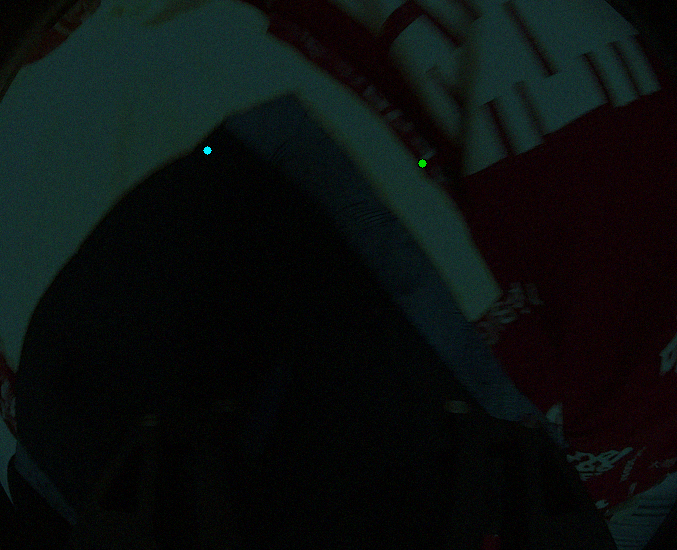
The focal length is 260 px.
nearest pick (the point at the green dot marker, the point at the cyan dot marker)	the point at the cyan dot marker
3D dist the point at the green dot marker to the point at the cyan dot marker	18.9 centimetres
